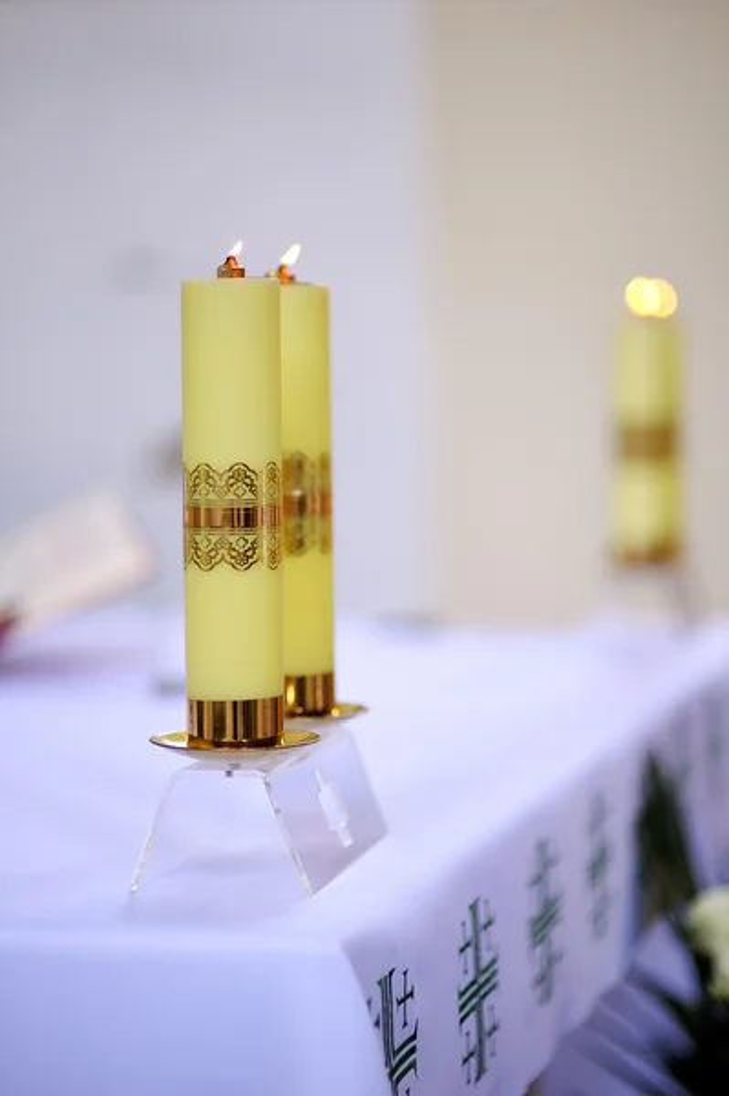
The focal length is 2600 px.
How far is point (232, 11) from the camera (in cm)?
220.0
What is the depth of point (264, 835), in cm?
165.6
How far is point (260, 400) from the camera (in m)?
1.61
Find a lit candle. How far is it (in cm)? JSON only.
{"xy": [234, 506], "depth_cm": 163.4}
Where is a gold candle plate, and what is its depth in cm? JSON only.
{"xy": [231, 751], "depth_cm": 162.7}
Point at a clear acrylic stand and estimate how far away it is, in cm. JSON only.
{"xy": [264, 817], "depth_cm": 162.9}
